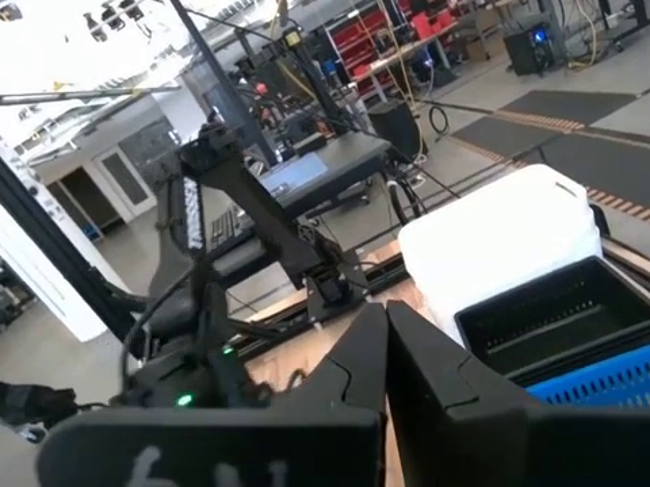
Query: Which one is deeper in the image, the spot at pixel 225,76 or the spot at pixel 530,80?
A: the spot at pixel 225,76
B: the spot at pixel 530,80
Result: B
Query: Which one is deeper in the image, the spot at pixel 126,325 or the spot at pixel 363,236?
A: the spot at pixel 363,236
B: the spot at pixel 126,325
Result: A
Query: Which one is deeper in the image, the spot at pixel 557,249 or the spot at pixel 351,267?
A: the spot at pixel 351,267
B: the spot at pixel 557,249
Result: A
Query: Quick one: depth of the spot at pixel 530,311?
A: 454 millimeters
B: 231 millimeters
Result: A
